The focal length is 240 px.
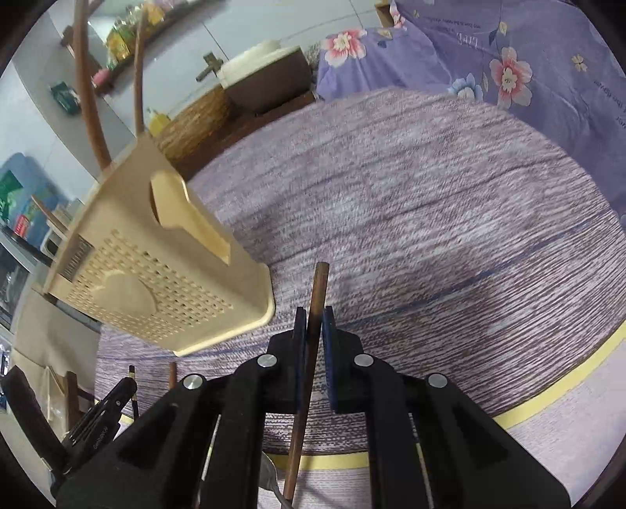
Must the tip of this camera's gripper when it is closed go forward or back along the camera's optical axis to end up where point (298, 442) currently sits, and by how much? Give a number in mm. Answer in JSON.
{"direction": "back", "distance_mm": 31}

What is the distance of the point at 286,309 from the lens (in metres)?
0.18

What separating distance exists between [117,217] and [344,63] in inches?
25.10

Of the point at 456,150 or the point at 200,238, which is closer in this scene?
the point at 200,238

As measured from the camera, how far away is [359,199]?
0.21 meters

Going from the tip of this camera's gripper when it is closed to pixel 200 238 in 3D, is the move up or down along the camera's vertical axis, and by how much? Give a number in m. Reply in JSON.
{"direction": "up", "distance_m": 0.045}

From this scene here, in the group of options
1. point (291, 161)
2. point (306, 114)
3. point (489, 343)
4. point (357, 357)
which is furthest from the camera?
point (306, 114)

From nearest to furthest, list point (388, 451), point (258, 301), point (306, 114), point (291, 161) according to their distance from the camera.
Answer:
point (388, 451) → point (258, 301) → point (291, 161) → point (306, 114)

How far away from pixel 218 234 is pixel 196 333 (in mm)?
90

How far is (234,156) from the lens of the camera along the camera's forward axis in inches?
17.08

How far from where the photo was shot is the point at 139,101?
98 millimetres

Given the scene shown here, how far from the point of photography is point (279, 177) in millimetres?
301

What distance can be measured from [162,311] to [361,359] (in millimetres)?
145

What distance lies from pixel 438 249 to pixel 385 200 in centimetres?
6.8

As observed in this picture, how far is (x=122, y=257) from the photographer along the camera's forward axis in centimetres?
10.0

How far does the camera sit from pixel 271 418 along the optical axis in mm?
137

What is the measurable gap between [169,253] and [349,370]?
0.10 meters

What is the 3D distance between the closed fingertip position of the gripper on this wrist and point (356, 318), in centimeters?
3.9

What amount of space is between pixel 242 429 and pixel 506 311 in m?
0.15

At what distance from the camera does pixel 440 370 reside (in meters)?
0.11

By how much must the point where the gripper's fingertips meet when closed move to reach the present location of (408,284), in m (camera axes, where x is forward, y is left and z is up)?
(0.022, -0.062, 0.015)

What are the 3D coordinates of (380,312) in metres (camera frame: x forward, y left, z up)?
(0.150, -0.044, -0.039)

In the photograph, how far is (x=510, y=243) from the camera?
0.409ft

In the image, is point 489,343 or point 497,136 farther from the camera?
point 497,136

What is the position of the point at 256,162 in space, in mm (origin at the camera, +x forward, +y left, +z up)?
(364, 93, 146)

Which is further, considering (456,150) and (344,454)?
(456,150)

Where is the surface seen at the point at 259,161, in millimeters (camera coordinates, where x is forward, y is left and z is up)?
(362, 86, 146)
